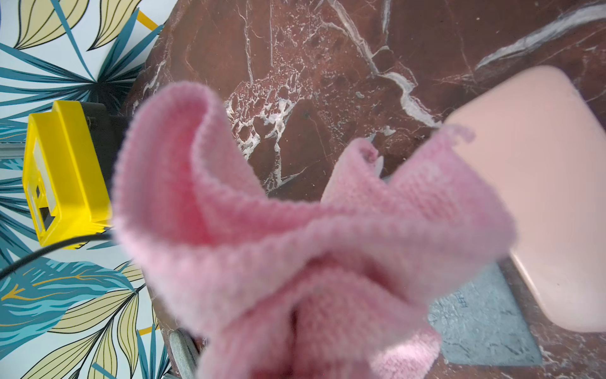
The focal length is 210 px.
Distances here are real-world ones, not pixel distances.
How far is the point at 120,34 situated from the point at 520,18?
0.585m

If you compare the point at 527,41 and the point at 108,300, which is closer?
the point at 527,41

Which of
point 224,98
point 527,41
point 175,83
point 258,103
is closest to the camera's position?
point 527,41

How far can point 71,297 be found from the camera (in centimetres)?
58.2

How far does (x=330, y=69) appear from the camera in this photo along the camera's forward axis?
238 millimetres

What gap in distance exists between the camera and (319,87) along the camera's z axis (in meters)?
0.248

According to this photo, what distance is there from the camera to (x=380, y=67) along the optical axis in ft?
0.691

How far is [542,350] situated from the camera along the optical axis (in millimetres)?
168

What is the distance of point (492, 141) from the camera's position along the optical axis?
6.00 inches

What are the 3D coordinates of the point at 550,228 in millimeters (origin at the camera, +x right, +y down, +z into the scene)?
(169, 26, 142)

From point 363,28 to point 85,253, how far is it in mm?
874

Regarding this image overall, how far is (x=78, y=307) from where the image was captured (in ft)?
1.935

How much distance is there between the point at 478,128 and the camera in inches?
6.15

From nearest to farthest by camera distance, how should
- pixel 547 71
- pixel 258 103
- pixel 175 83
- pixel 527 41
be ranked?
pixel 547 71 → pixel 527 41 → pixel 258 103 → pixel 175 83

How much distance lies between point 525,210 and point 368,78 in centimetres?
16.3

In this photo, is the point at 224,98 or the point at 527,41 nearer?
the point at 527,41

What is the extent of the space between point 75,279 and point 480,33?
954 millimetres

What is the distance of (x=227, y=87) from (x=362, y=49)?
0.687 feet

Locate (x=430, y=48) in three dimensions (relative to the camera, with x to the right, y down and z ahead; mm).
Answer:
(116, -113, 186)

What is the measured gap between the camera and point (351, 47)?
22.2 centimetres

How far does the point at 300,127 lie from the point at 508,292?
239mm

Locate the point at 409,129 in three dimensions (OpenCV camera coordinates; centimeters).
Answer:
(10.7, -5.1, 20.5)

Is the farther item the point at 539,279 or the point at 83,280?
the point at 83,280
